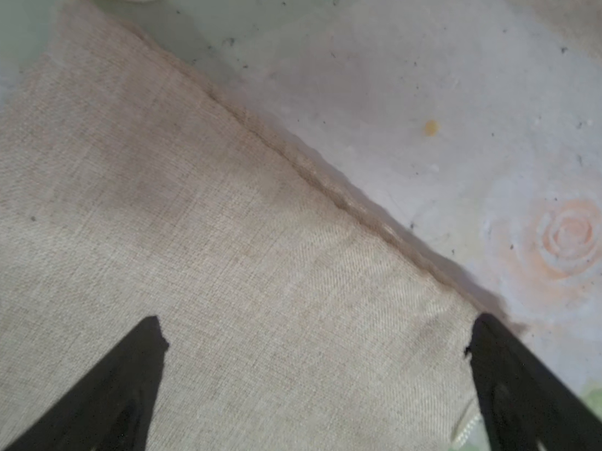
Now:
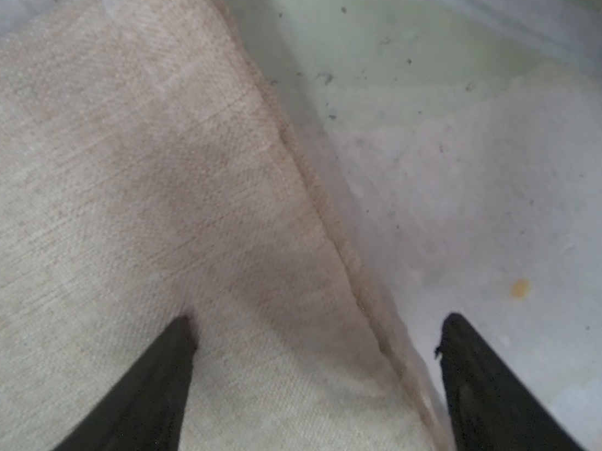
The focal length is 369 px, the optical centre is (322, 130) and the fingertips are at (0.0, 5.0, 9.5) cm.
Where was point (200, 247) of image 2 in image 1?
[188, 193]
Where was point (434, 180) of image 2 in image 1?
[337, 79]
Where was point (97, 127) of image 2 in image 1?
[84, 140]
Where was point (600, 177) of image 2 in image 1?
[459, 23]
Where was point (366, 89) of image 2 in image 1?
[261, 36]
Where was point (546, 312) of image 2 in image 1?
[457, 136]
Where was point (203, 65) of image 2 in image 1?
[133, 69]
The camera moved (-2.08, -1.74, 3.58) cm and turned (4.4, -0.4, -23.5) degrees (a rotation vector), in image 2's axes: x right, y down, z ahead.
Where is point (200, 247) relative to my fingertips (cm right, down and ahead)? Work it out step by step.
Same point in image 1: (188, 193)
Lens distortion: small
Without the rotation = (188, 193) rotated by (-4.4, 0.4, 23.5) degrees = (170, 163)
Disparity in y = 163 - 247 = -84 px
Pixels from centre = 163 - 130 = 33 px
Depth = (focal length * move down - pixels from centre * move ahead) / disparity = (369 * (-1.74) - 33 * 3.58) / (-84) = (-642.06 - 118.14) / (-84) = -760.2 / (-84) = 9.1 cm
Right of the camera ≈ -3.0 cm
Down from the camera ≈ 2.7 cm
Offset = (right, down, depth) - fingertips = (-3.0, 2.7, 9.1) - (0.0, 5.0, 9.5) = (-3.0, -2.3, -0.4) cm
Would closing now pinch that exact spot? no
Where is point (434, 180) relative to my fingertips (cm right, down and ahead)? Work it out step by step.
Same point in image 1: (337, 79)
Lens distortion: small
Without the rotation = (337, 79) rotated by (-4.4, 0.4, 23.5) degrees = (353, 117)
Disparity in x = 353 - 434 = -81 px
Pixels from centre = 353 - 322 = 31 px
Depth = (focal length * move right - pixels from centre * move ahead) / disparity = (369 * (-2.08) - 31 * 3.58) / (-81) = (-767.52 - 110.98) / (-81) = -878.5 / (-81) = 10.8 cm
Right of the camera = (x - centre x) * depth / focal length = (434 - 322) * 10.8 / 369 = 3.3 cm
Down from the camera = (y - centre y) * depth / focal length = (180 - 130) * 10.8 / 369 = 1.5 cm
Offset = (right, down, depth) - fingertips = (3.3, 1.5, 10.8) - (0.0, 5.0, 9.5) = (3.3, -3.5, 1.3) cm
Would closing now pinch that exact spot? no
